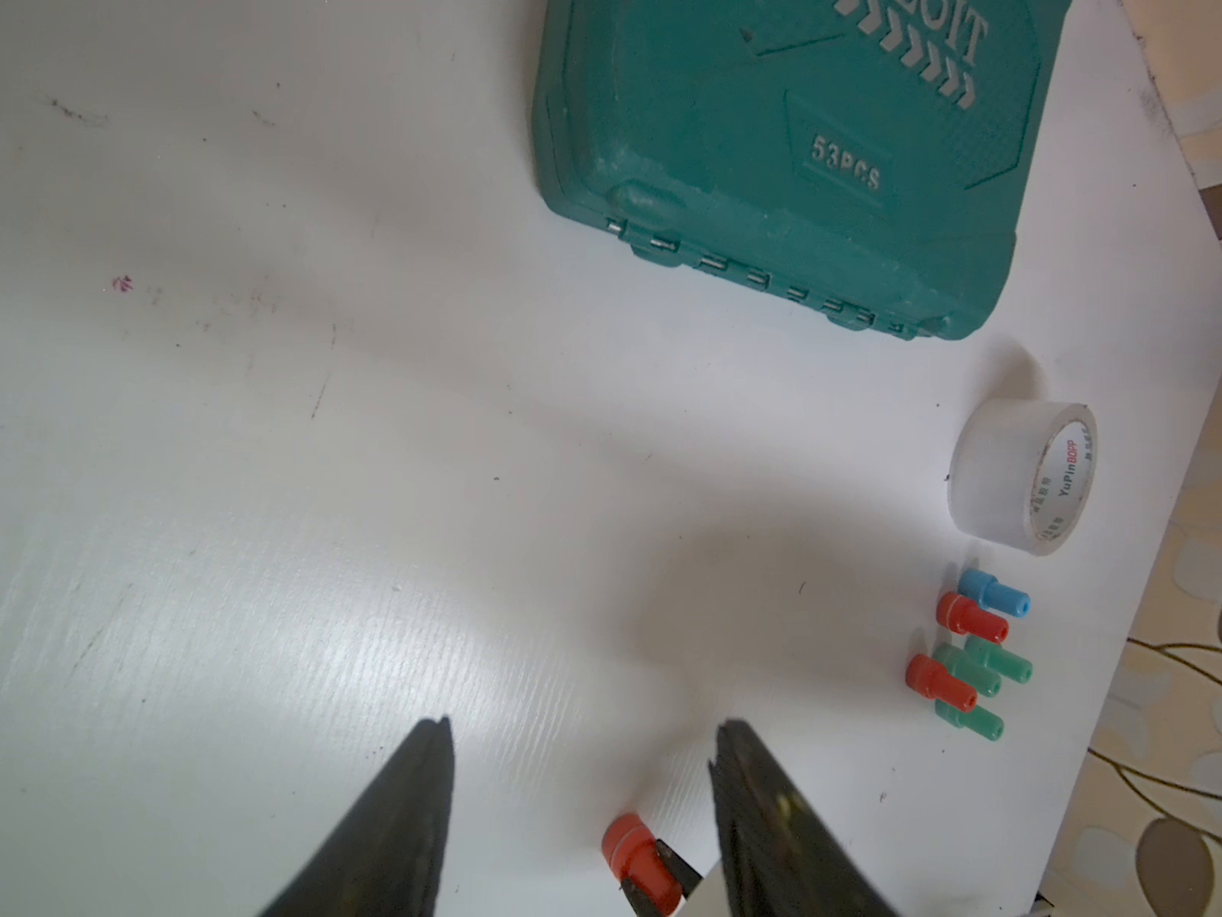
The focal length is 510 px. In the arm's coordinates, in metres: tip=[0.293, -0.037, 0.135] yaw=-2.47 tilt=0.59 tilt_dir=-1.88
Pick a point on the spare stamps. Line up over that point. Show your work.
Spare stamps: pixel (969, 662)
Spot straight below the gripper: (431, 551)
Error right in the image ≈ 0.382 m
Error up in the image ≈ -0.135 m
Image right, in the arm's axes = (cos(yaw), sin(yaw)) = (cos(-2.47), sin(-2.47)) = (-0.783, -0.622)
Image up, in the arm's axes = (-sin(yaw), cos(yaw)) = (0.622, -0.783)
Move = error right × image right + error up × image up = 0.382 × (-0.783, -0.622) + (-0.135) × (0.622, -0.783) = (-0.383, -0.132) m
Target = tip + move = (0.293, -0.037) + (-0.383, -0.132) = (-0.090, -0.169) m
Distance to move = √((-0.383)² + (-0.132)²) = 0.405 m
Lined up already (within 0.02 m)? 0.405 ≥ 0.02, so no
